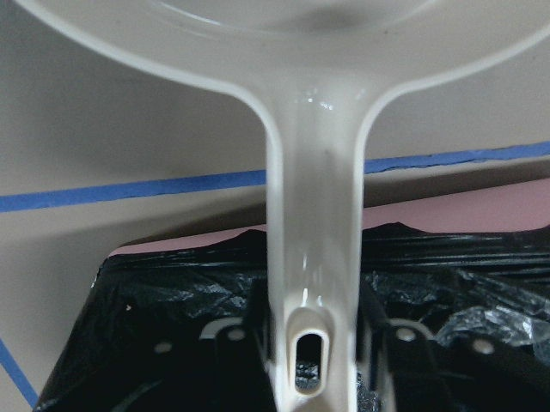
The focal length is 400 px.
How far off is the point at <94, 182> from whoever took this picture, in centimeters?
The camera is 19.5 cm from the point at <94, 182>.
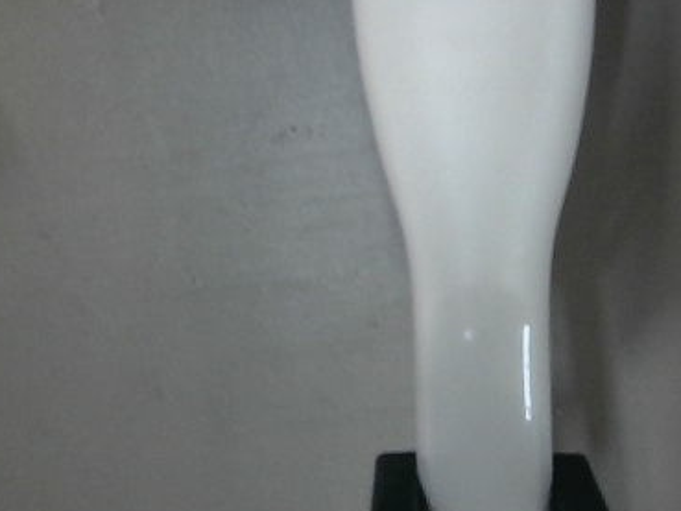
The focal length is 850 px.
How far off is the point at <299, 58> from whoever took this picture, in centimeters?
The camera is 18.3 cm from the point at <299, 58>.
